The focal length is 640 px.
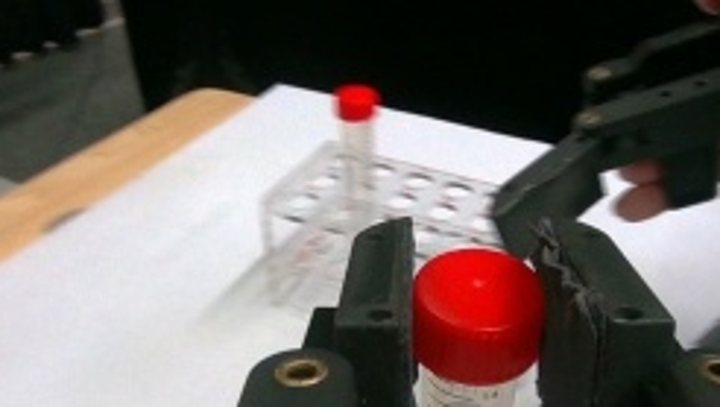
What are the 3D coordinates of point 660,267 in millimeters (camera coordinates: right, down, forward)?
(200, 43, 406)

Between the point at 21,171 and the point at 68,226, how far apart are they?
1461 millimetres

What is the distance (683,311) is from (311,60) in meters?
1.122

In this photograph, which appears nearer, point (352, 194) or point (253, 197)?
point (352, 194)

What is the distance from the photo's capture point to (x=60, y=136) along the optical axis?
1.910m

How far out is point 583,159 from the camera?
194mm

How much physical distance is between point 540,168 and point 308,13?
1.201 metres

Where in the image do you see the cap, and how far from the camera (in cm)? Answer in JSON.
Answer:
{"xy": [475, 320], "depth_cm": 8.1}

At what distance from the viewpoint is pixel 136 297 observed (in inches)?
15.45

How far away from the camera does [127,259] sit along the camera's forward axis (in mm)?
424

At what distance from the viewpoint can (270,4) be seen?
1391 mm

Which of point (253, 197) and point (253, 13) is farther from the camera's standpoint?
point (253, 13)

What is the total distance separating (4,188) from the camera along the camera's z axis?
1.602 meters

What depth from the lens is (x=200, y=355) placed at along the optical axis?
350 millimetres

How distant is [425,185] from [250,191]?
175 mm

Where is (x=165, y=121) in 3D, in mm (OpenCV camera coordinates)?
(-184, -77, 634)

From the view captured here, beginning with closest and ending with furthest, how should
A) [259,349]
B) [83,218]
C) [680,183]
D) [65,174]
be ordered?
[680,183] → [259,349] → [83,218] → [65,174]

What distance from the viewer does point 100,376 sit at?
339 mm
